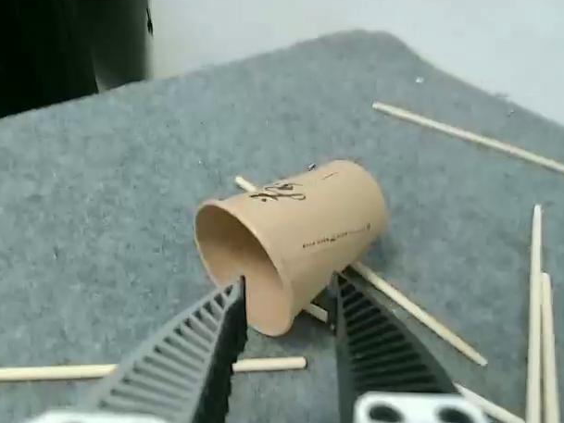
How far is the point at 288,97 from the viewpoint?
358mm

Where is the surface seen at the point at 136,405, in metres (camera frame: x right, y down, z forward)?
(-0.027, 0.037, 0.079)

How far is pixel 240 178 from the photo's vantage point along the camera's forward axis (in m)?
0.274

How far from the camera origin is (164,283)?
0.714ft

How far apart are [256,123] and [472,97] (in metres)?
0.212

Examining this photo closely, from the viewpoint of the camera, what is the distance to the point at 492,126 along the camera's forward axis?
361 millimetres

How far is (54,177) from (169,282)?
0.111 metres

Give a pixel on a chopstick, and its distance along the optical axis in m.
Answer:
(400, 300), 0.219 m

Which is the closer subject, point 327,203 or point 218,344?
point 218,344

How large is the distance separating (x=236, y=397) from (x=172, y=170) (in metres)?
0.152

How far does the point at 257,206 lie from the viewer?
0.584 feet

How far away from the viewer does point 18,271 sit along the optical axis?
0.215m

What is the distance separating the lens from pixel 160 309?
0.678 feet

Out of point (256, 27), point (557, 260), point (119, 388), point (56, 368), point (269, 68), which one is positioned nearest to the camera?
point (119, 388)

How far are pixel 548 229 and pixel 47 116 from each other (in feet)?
1.147

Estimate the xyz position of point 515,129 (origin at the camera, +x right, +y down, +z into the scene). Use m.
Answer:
(0.201, -0.071, 0.362)

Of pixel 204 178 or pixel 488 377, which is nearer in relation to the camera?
pixel 488 377

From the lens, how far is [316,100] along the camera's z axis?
1.181ft
